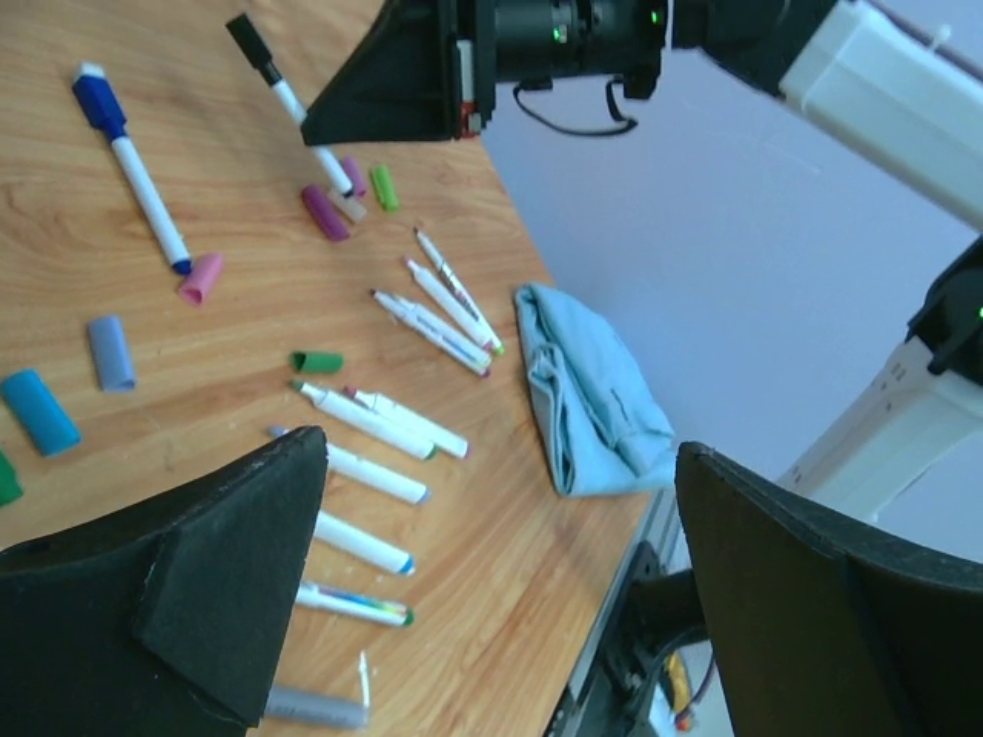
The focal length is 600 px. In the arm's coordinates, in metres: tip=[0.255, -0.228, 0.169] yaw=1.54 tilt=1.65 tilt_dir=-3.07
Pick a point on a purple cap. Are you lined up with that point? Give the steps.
Purple cap: at (318, 206)
Going straight down, the gripper lands at: (154, 622)
Gap right in the picture ≈ -0.024 m, after correcting for the viewing angle (in raw pixels, the point is right of the landing spot)
Gap up in the picture ≈ 0.276 m
Picture right, in the arm's axes = (cos(yaw), sin(yaw)) = (cos(1.54), sin(1.54)) = (0.031, 1.000)
Picture up, in the arm's axes = (-sin(yaw), cos(yaw)) = (-1.000, 0.031)
Move = gap right · picture right + gap up · picture up = -0.024 · (0.031, 1.000) + 0.276 · (-1.000, 0.031) = (-0.277, -0.015) m
New position = tip + move = (0.255, -0.228) + (-0.277, -0.015) = (-0.022, -0.243) m
Length of the move = √((-0.277)² + (-0.015)²) = 0.277 m
Lined up (within 0.02 m)? 0.277 ≥ 0.02, so no
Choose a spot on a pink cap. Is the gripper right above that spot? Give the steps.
Pink cap: at (203, 277)
Going straight down, the gripper lands at: (154, 622)
Gap right in the picture ≈ -0.057 m, after correcting for the viewing angle (in raw pixels, the point is right of the landing spot)
Gap up in the picture ≈ 0.149 m
Picture right, in the arm's axes = (cos(yaw), sin(yaw)) = (cos(1.54), sin(1.54)) = (0.031, 1.000)
Picture up, in the arm's axes = (-sin(yaw), cos(yaw)) = (-1.000, 0.031)
Move = gap right · picture right + gap up · picture up = -0.057 · (0.031, 1.000) + 0.149 · (-1.000, 0.031) = (-0.151, -0.052) m
New position = tip + move = (0.255, -0.228) + (-0.151, -0.052) = (0.104, -0.280) m
Length of the move = √((-0.151)² + (-0.052)²) = 0.160 m
Lined up (within 0.02 m)? 0.160 ≥ 0.02, so no
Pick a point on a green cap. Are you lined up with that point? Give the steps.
Green cap: at (309, 361)
Going straight down, the gripper lands at: (154, 622)
Gap right in the picture ≈ 0.013 m
Gap up in the picture ≈ 0.152 m
Picture right, in the arm's axes = (cos(yaw), sin(yaw)) = (cos(1.54), sin(1.54)) = (0.031, 1.000)
Picture up, in the arm's axes = (-sin(yaw), cos(yaw)) = (-1.000, 0.031)
Move = gap right · picture right + gap up · picture up = 0.013 · (0.031, 1.000) + 0.152 · (-1.000, 0.031) = (-0.152, 0.018) m
New position = tip + move = (0.255, -0.228) + (-0.152, 0.018) = (0.103, -0.210) m
Length of the move = √((-0.152)² + 0.018²) = 0.153 m
Lined up (within 0.02 m)? 0.153 ≥ 0.02, so no
